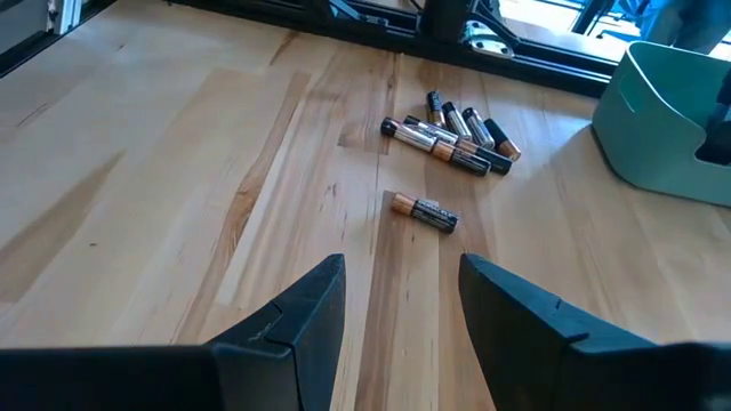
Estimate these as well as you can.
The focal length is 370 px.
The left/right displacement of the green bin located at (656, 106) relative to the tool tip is 22.1 cm to the right.
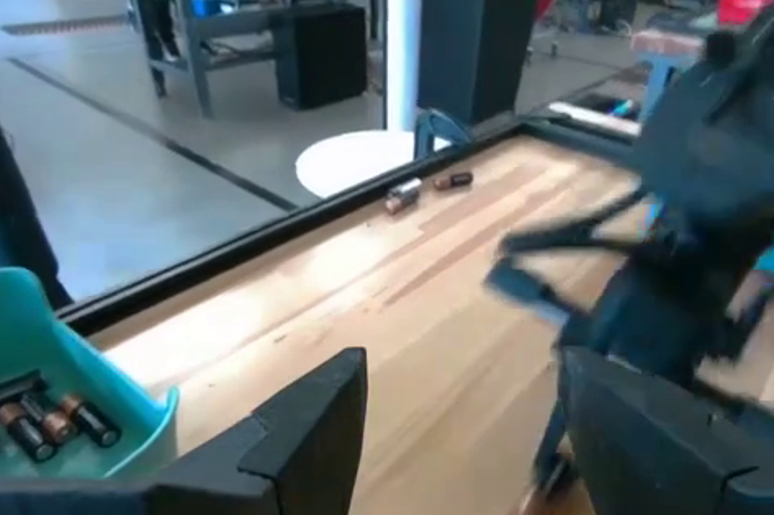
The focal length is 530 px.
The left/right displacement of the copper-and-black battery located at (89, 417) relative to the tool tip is 21.2 cm to the left.
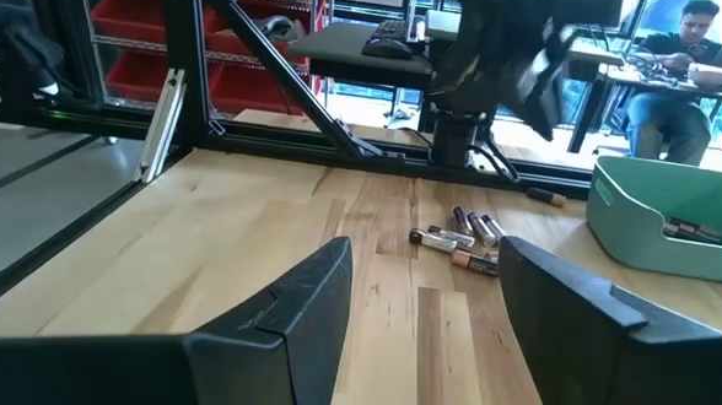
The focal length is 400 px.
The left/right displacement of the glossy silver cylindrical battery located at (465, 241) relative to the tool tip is 6.5 cm to the right.
